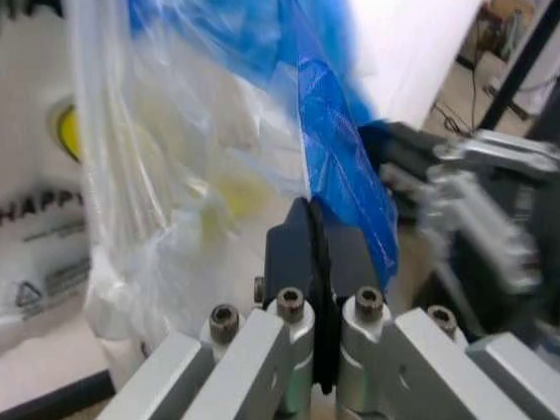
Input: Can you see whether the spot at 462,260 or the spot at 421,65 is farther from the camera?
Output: The spot at 421,65.
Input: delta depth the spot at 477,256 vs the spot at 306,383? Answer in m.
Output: 0.071 meters.
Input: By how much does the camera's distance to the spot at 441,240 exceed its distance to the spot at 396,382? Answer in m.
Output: 0.104 meters.
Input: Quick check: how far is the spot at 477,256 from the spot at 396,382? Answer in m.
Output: 0.111 meters.
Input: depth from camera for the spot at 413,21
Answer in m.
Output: 0.433 meters.
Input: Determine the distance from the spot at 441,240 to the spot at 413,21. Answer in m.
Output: 0.334 meters.
